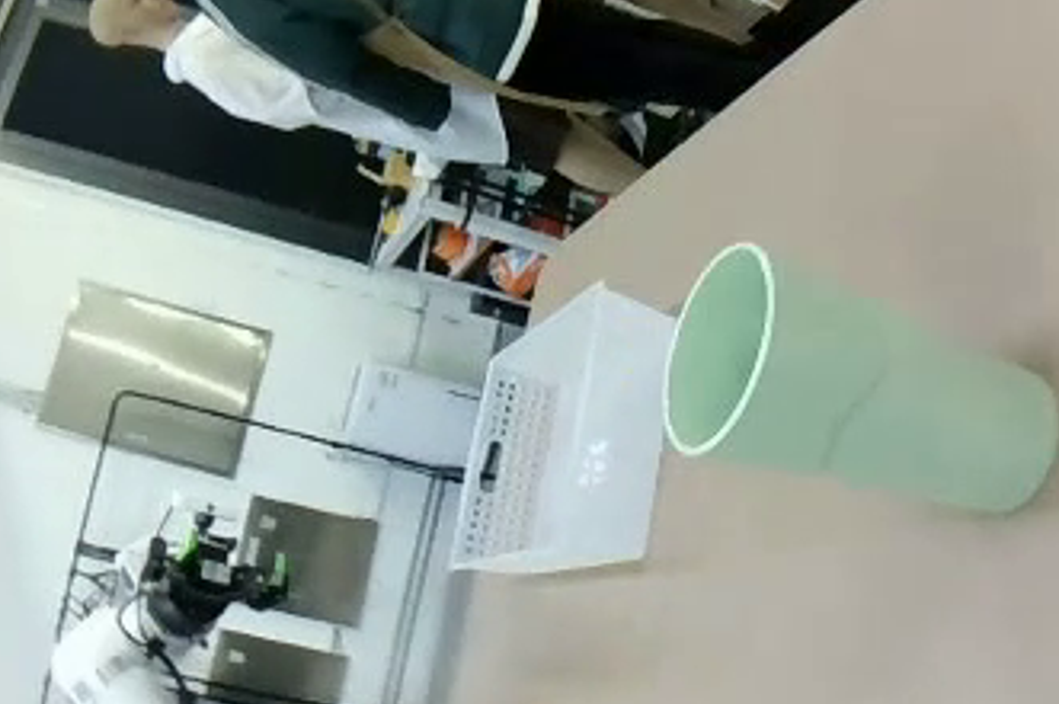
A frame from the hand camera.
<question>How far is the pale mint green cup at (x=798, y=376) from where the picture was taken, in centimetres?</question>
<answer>41.2 centimetres.</answer>
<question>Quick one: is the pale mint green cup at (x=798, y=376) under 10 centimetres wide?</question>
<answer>Yes.</answer>
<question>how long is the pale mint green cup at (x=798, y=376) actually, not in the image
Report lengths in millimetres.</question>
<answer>171 millimetres.</answer>
